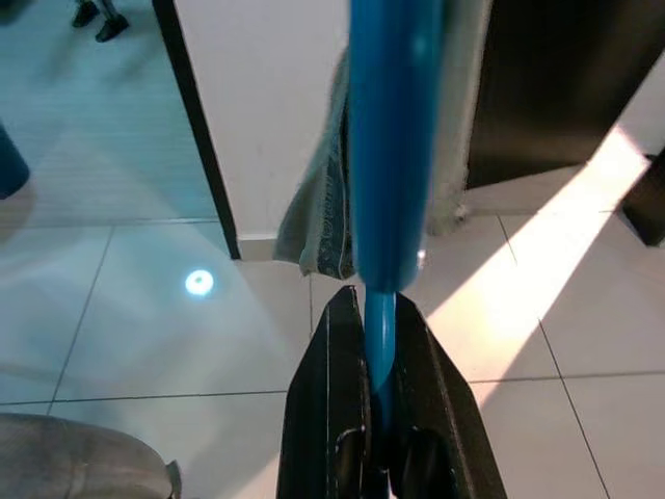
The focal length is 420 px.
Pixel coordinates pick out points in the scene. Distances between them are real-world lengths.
Q: Measure the point at x=105, y=412 to the point at x=398, y=148, straight line.
A: 98.2 cm.
Q: Quick one: the point at x=506, y=390 nearer the lens than the point at x=422, y=383?
A: Nope.
Q: Compute the depth of the point at x=398, y=148 in camera coordinates.
A: 6.2 cm.
Q: Estimate how far from the lens the point at x=218, y=139 is.
A: 79.0 cm.
Q: Which sits further from the lens, the point at x=626, y=227 or the point at x=393, y=435?
A: The point at x=626, y=227.
Q: Could you tell me how far apart the point at x=506, y=390 and the point at x=422, y=383 really are?
A: 94.1 cm.
